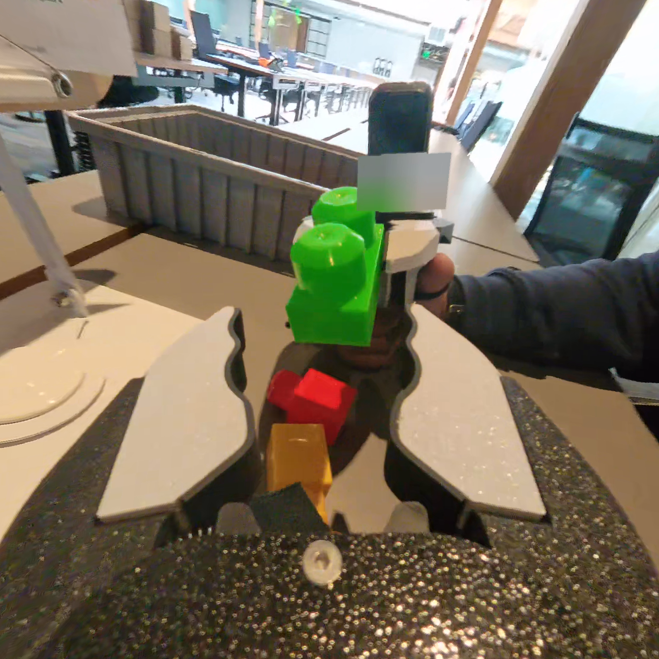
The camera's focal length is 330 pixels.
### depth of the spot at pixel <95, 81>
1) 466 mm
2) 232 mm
2

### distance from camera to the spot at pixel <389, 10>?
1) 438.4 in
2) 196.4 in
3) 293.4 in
2

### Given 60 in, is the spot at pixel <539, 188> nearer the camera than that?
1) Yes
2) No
2

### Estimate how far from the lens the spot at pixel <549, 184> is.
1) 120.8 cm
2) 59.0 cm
1

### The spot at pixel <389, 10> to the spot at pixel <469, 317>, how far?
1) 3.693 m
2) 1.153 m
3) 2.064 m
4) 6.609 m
4

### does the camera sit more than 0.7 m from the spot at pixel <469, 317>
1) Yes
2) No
2

